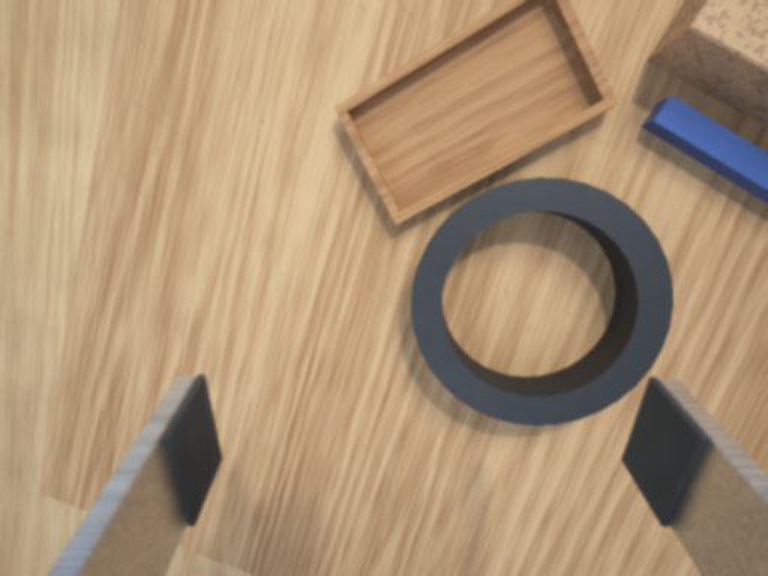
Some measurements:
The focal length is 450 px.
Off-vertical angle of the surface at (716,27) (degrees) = 89
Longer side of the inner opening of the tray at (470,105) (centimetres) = 9.1
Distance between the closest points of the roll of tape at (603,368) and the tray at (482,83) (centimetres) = 0.5
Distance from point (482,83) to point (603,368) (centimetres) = 12.8
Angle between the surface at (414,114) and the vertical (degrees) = 90
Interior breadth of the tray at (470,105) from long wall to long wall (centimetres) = 4.8
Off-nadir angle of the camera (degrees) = 12
